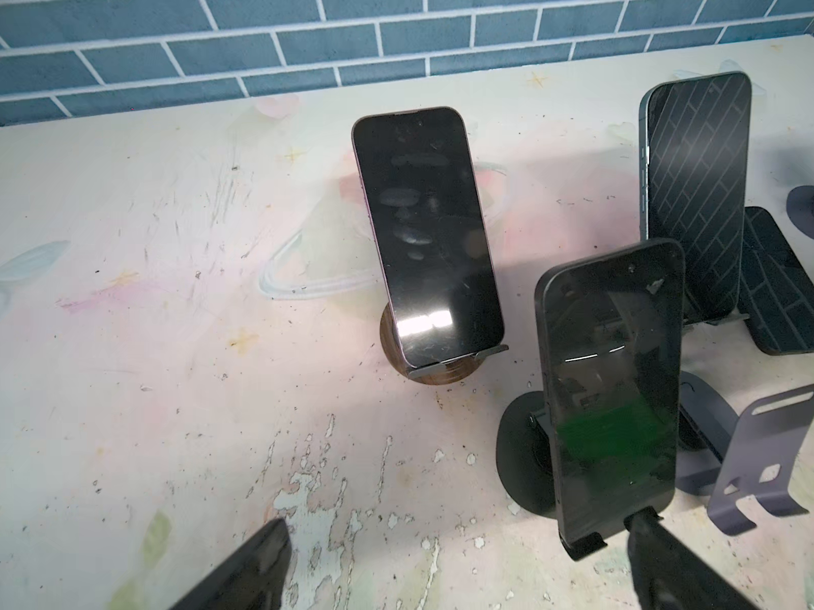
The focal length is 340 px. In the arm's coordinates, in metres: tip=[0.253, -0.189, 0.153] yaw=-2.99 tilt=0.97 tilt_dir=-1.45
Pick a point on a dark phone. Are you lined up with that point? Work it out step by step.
Dark phone: at (695, 115)
Where the gripper would land if lowered straight down: (443, 534)
Error right in the image ≈ 0.150 m
Error up in the image ≈ 0.208 m
Image right, in the arm's axes = (cos(yaw), sin(yaw)) = (cos(-2.99), sin(-2.99)) = (-0.989, -0.151)
Image up, in the arm's axes = (-sin(yaw), cos(yaw)) = (0.151, -0.989)
Move = error right · image right + error up · image up = 0.150 · (-0.989, -0.151) + 0.208 · (0.151, -0.989) = (-0.117, -0.228) m
New position = tip + move = (0.253, -0.189) + (-0.117, -0.228) = (0.136, -0.417) m
Length of the move = √((-0.117)² + (-0.228)²) = 0.256 m
Lined up (within 0.02 m)? 0.256 ≥ 0.02, so no
